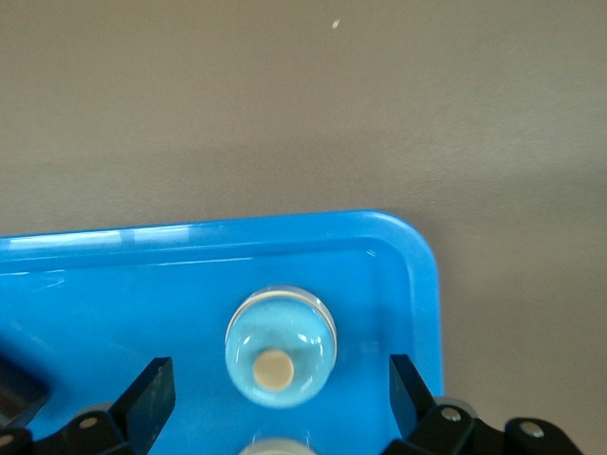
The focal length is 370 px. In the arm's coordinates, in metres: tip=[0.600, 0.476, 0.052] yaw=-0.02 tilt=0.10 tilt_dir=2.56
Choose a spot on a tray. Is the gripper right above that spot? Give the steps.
Tray: pixel (416, 274)
Where the gripper would land: (284, 352)
Offset right in the image ≈ 0.064 m
Offset up in the image ≈ 0.035 m
Image right, in the arm's axes = (cos(yaw), sin(yaw)) = (cos(-0.02), sin(-0.02)) = (1.000, -0.020)
Image up, in the arm's axes = (-sin(yaw), cos(yaw)) = (0.020, 1.000)
Move = offset right × image right + offset up × image up = 0.064 × (1.000, -0.020) + 0.035 × (0.020, 1.000) = (0.065, 0.034) m
Target = tip + move = (0.600, 0.476) + (0.065, 0.034) = (0.665, 0.510) m
Distance to move = √(0.065² + 0.034²) = 0.073 m
Lined up (within 0.02 m)? 0.073 ≥ 0.02, so no
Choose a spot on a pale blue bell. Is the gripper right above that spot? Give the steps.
Pale blue bell: pixel (281, 345)
Where the gripper would land: (284, 352)
Offset right in the image ≈ -0.002 m
Offset up in the image ≈ 0.003 m
Image right, in the arm's axes = (cos(yaw), sin(yaw)) = (cos(-0.02), sin(-0.02)) = (1.000, -0.020)
Image up, in the arm's axes = (-sin(yaw), cos(yaw)) = (0.020, 1.000)
Move = offset right × image right + offset up × image up = -0.002 × (1.000, -0.020) + 0.003 × (0.020, 1.000) = (-0.002, 0.003) m
Target = tip + move = (0.600, 0.476) + (-0.002, 0.003) = (0.598, 0.479) m
Distance to move = √((-0.002)² + 0.003²) = 0.004 m
Lined up (within 0.02 m)? 0.004 < 0.02, so yes
